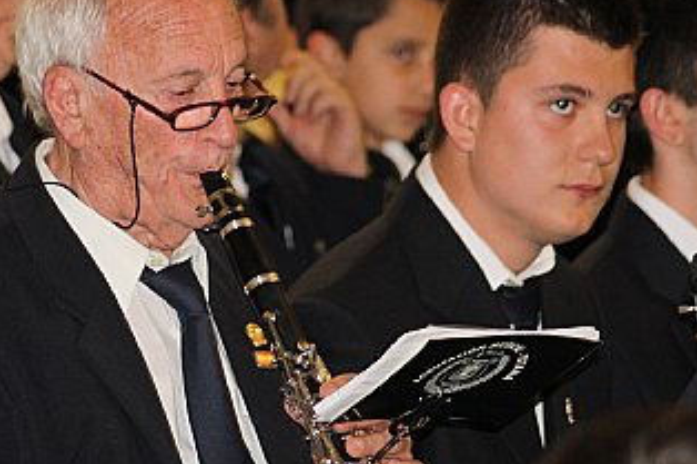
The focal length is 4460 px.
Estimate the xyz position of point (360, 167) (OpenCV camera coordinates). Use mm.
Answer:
(34, -177, 12275)

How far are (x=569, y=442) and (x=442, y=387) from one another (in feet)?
8.72

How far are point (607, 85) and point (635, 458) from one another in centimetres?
483

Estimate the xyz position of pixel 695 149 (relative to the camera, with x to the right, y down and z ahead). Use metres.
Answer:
(0.76, -0.18, 9.77)

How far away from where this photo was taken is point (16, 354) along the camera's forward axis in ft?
21.8

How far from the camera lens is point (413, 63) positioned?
12.7 metres

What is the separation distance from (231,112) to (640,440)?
333 centimetres

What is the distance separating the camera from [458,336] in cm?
643

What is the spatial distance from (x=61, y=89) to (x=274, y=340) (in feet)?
1.89

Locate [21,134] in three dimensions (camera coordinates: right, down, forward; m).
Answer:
(-0.78, -0.23, 10.60)

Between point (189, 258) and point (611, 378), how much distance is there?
1.82 meters

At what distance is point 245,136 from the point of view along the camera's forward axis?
11.8 meters

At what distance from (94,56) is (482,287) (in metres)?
1.46

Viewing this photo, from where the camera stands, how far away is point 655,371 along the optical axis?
900 centimetres

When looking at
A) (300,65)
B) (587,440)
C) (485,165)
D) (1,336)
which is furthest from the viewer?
(300,65)

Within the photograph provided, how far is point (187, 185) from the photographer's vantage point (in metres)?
7.12

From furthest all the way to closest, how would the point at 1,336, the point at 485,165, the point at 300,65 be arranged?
the point at 300,65
the point at 485,165
the point at 1,336

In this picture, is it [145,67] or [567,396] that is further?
[567,396]

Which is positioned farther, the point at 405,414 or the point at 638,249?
the point at 638,249

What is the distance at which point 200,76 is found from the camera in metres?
7.20

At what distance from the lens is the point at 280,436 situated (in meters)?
7.20

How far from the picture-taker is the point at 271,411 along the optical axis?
285 inches

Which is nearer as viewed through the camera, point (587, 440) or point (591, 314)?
point (587, 440)
